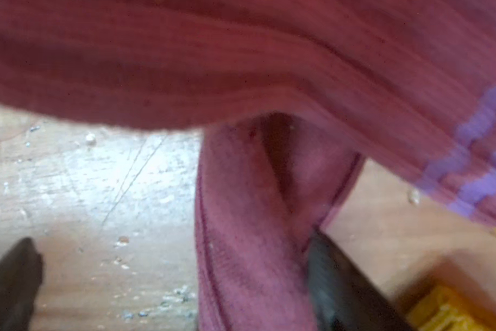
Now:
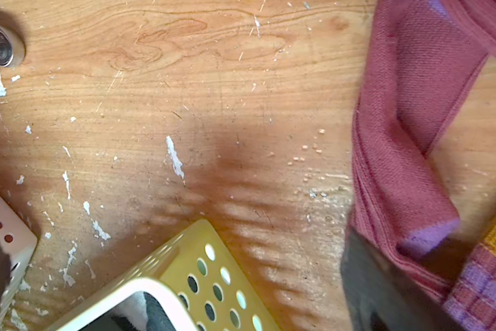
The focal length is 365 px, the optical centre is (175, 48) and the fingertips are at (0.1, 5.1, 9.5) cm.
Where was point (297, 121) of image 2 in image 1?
[86, 229]
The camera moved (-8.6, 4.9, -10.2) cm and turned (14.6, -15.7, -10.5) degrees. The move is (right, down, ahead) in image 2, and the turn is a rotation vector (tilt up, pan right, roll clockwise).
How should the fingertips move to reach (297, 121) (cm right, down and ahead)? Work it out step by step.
Same point in image 1: (86, 229)
Lens distortion: small
Without the rotation = (86, 229) rotated by (-14.6, 15.7, 10.5) degrees = (137, 338)
Shift in y = 338 - 121 = 217 px
Pixels from centre = 338 - 48 = 290 px
Depth = (focal length * move down - pixels from centre * move ahead) / shift = (365 * 4.9 - 290 * (-10.2)) / 217 = (1788.5 - (-2958)) / 217 = 4746.5 / 217 = 21.9 cm
Right of the camera ~ 7.4 cm
Down from the camera ~ 4.1 cm
Offset = (right, down, depth) - fingertips = (7.4, 4.1, 21.9) - (0.1, 5.1, 9.5) = (7.3, -1.0, 12.4) cm
Between the fingers? no
